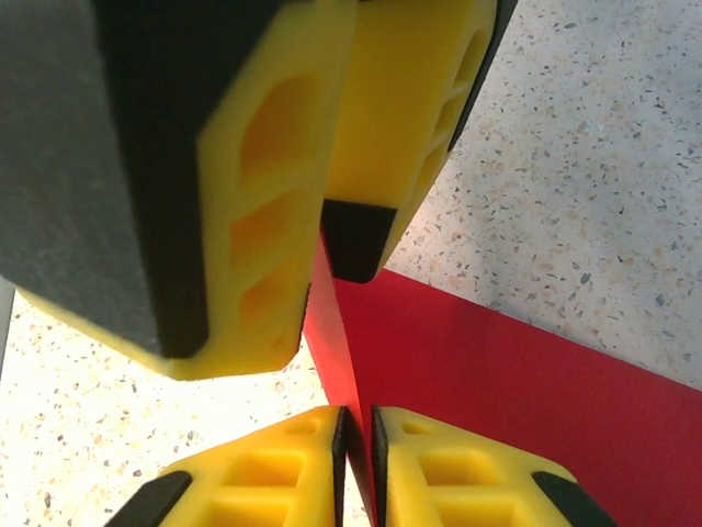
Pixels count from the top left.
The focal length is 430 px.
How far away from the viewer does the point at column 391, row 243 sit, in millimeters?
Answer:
98
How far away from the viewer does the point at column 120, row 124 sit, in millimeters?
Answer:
27
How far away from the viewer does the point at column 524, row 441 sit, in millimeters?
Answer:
142
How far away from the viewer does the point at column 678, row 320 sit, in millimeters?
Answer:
155
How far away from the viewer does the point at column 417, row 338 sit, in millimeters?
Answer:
167
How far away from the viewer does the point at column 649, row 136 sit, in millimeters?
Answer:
184
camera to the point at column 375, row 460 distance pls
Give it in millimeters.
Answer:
79
